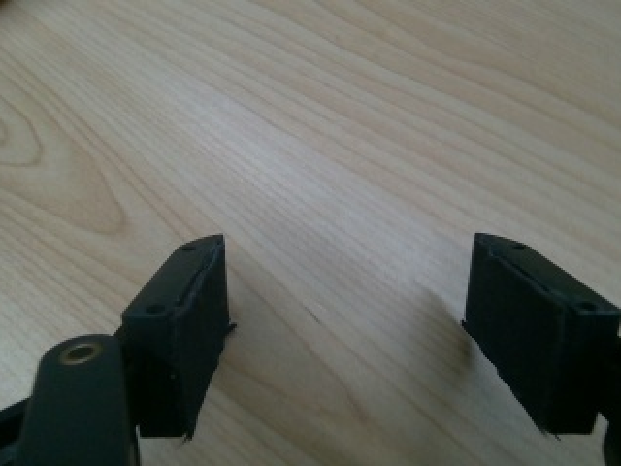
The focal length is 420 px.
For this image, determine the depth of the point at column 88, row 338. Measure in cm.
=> approx. 6.5 centimetres
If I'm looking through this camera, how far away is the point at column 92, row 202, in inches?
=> approx. 4.8 inches
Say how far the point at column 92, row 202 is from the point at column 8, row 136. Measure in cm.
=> approx. 3.8 centimetres
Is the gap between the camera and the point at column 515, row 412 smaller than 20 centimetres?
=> yes
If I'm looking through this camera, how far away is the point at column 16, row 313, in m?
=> approx. 0.107 metres
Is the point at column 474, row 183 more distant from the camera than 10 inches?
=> no
